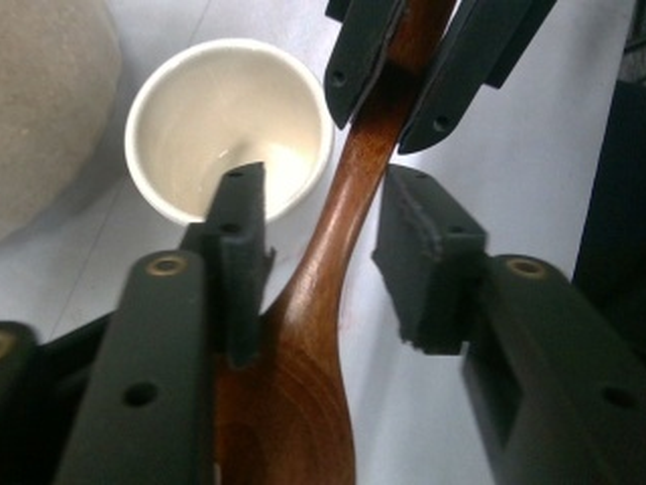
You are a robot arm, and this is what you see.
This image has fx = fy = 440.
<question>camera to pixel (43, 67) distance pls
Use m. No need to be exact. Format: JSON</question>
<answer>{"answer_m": 0.14}</answer>
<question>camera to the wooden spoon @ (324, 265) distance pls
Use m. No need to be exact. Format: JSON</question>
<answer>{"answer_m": 0.09}</answer>
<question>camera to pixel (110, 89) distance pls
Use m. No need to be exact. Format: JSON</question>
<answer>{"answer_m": 0.18}</answer>
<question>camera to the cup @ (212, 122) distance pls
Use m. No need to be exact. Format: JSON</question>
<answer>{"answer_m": 0.17}</answer>
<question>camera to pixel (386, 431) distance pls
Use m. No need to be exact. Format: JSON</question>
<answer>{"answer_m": 0.18}</answer>
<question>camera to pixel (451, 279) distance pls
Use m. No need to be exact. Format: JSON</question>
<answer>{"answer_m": 0.08}</answer>
